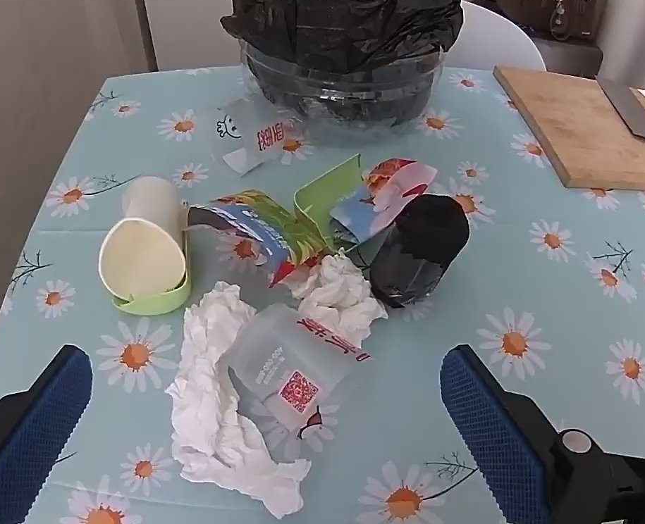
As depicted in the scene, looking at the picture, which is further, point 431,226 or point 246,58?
point 246,58

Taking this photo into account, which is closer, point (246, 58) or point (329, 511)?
point (329, 511)

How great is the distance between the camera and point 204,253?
1.214 ft

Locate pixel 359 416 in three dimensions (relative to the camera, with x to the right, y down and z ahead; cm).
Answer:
(2.8, 11.0, 29.5)

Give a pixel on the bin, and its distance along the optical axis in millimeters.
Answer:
[343, 32], 324 millimeters

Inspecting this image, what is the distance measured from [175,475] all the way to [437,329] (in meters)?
0.225

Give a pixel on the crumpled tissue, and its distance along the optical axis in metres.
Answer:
(223, 403), 0.265 metres

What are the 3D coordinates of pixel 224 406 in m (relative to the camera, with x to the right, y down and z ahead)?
(-0.061, 0.094, 0.265)

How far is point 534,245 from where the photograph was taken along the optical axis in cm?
39.5

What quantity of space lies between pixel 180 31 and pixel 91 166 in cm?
117.1

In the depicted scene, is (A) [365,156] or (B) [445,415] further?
(A) [365,156]

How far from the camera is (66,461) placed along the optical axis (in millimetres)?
252

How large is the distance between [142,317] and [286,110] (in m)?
0.255

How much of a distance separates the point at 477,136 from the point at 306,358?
0.375 metres

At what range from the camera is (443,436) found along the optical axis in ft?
0.944

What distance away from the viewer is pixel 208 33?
1352 millimetres

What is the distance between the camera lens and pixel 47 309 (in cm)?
32.3

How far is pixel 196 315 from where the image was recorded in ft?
0.969

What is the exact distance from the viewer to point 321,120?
418 mm
